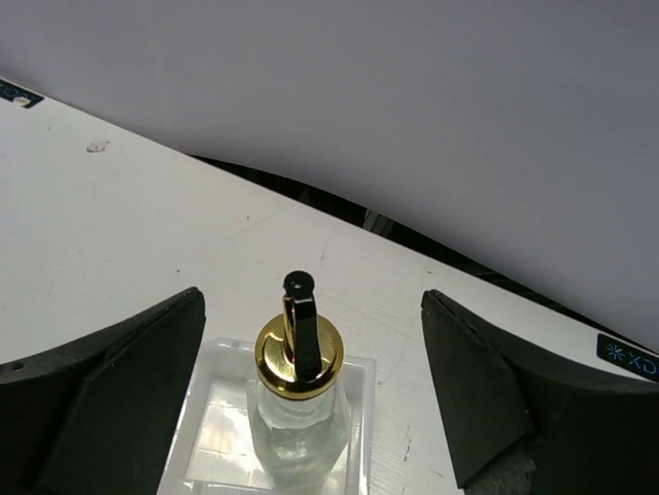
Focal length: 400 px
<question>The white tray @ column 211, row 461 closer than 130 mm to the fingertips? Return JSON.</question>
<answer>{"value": false}</answer>
